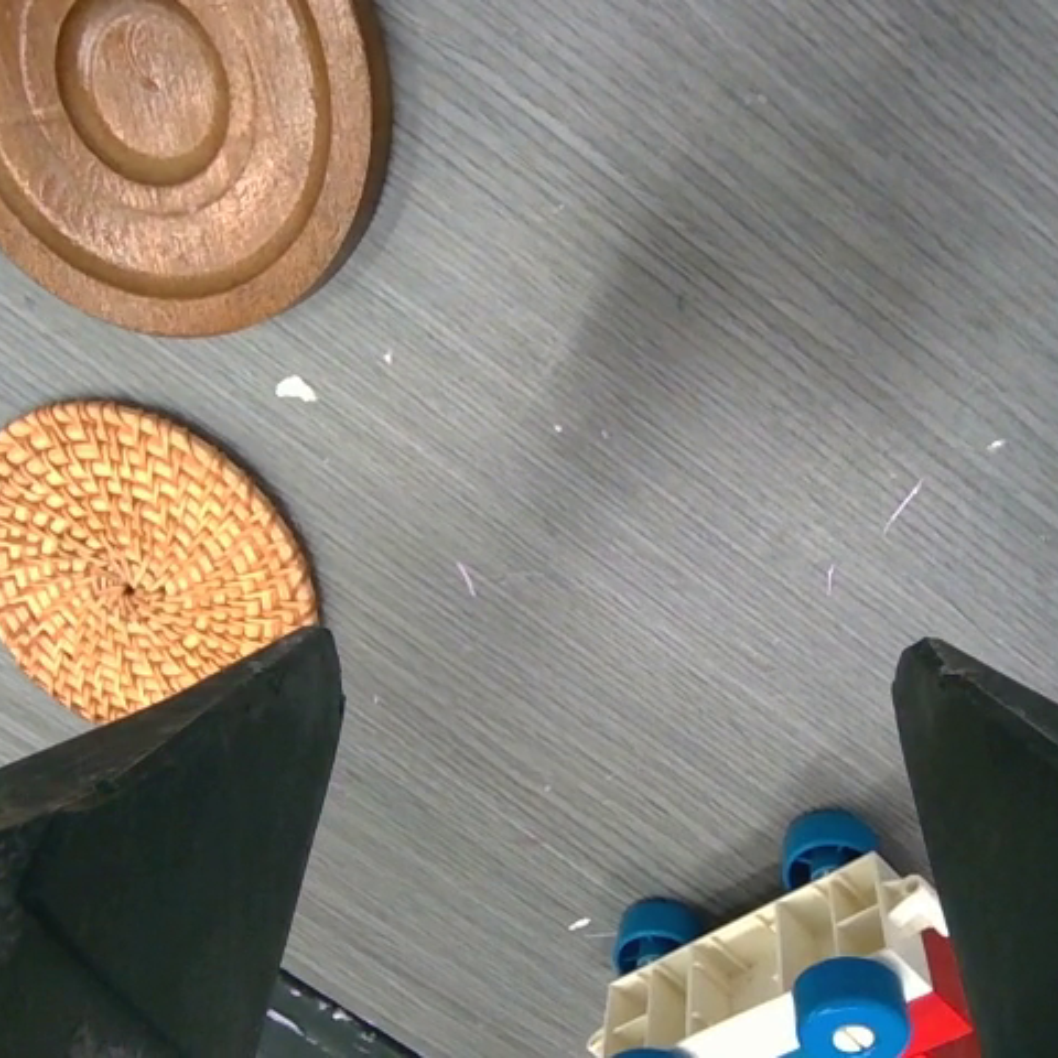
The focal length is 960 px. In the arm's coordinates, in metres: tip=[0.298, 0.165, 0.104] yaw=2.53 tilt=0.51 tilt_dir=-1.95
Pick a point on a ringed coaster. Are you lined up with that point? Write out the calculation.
Ringed coaster: at (155, 131)
Where the gripper would land: (669, 476)
Offset right in the picture ≈ -0.117 m
Offset up in the picture ≈ 0.079 m
Picture right, in the arm's axes = (cos(yaw), sin(yaw)) = (cos(2.53), sin(2.53)) = (-0.819, 0.574)
Picture up, in the arm's axes = (-sin(yaw), cos(yaw)) = (-0.574, -0.819)
Move = offset right * picture right + offset up * picture up = -0.117 * (-0.819, 0.574) + 0.079 * (-0.574, -0.819) = (0.050, -0.132) m
New position = tip + move = (0.298, 0.165) + (0.050, -0.132) = (0.348, 0.033) m
Distance to move = sqrt(0.050^2 + (-0.132)^2) = 0.141 m
Lined up (within 0.02 m)? 0.141 >= 0.02, so no
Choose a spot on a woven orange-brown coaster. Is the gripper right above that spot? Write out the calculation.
Woven orange-brown coaster: at (135, 563)
Where the gripper would land: (669, 476)
Offset right in the picture ≈ -0.149 m
Offset up in the picture ≈ -0.031 m
Picture right, in the arm's axes = (cos(yaw), sin(yaw)) = (cos(2.53), sin(2.53)) = (-0.819, 0.574)
Picture up, in the arm's axes = (-sin(yaw), cos(yaw)) = (-0.574, -0.819)
Move = offset right * picture right + offset up * picture up = -0.149 * (-0.819, 0.574) + (-0.031) * (-0.574, -0.819) = (0.140, -0.060) m
New position = tip + move = (0.298, 0.165) + (0.140, -0.060) = (0.438, 0.105) m
Distance to move = sqrt(0.140^2 + (-0.060)^2) = 0.152 m
Lined up (within 0.02 m)? 0.152 >= 0.02, so no
